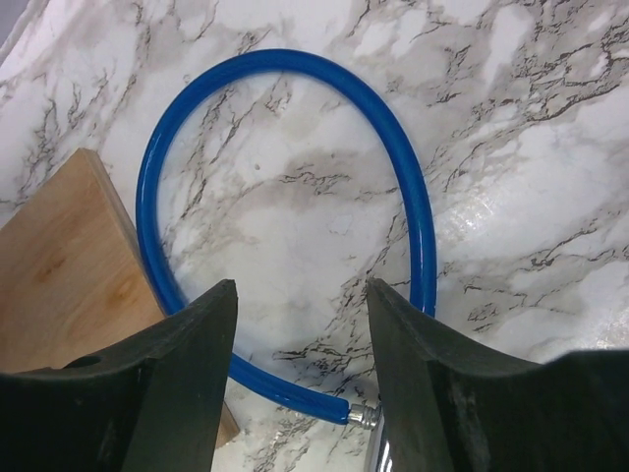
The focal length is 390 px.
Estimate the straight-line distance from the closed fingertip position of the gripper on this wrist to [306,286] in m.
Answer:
0.072

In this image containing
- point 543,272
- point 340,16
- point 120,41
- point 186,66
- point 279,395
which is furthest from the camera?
point 120,41

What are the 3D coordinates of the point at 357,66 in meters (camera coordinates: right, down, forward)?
(0.023, -0.097, 0.218)

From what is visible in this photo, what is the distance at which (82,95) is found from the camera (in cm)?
29.4

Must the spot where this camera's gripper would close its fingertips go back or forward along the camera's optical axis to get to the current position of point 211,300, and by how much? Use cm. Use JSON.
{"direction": "back", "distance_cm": 2.9}

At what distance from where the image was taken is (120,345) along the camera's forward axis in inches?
3.46

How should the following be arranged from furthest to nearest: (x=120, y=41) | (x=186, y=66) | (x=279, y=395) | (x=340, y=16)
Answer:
(x=120, y=41) → (x=186, y=66) → (x=340, y=16) → (x=279, y=395)

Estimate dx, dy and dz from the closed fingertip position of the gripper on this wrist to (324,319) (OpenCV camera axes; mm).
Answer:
(10, 26, 67)

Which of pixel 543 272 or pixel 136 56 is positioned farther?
pixel 136 56

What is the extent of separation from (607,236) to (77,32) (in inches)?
14.98

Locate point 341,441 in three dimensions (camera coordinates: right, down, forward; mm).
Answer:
(13, 110, 208)

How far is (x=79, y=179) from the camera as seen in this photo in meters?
0.272

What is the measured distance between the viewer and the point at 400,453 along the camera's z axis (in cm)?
9.6

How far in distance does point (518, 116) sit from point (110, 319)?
269 millimetres

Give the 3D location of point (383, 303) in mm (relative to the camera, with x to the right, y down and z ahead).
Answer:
(20, 20, 116)

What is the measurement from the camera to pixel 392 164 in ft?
0.683

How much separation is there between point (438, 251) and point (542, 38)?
115mm

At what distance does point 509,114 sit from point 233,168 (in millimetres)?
158

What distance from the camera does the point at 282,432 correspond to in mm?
221

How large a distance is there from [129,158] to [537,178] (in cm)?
25.7

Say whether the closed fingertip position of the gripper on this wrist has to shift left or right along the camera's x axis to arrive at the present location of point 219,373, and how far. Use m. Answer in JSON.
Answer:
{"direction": "left", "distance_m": 0.025}

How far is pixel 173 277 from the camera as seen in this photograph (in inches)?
9.92

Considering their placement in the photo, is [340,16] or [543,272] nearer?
[543,272]

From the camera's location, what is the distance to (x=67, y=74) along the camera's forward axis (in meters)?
0.301

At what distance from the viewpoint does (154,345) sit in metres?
0.086

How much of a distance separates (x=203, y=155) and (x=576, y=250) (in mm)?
215
